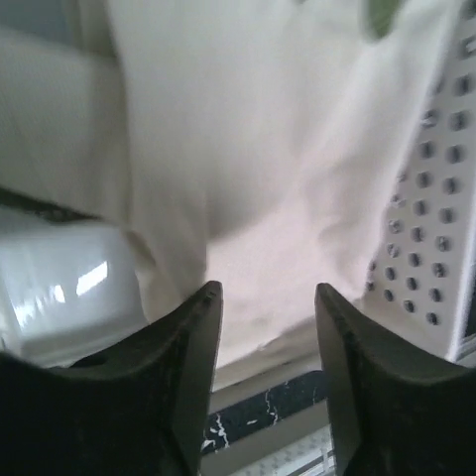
Q: What forward advance puts the fingertips level with the fabric at (243, 136)? In m, please.
A: Around 0.042 m.
Q: Could you tell me how far to the left or right the fabric at (243, 136) is from the fingers? In m, please.
A: Left by 0.010 m.
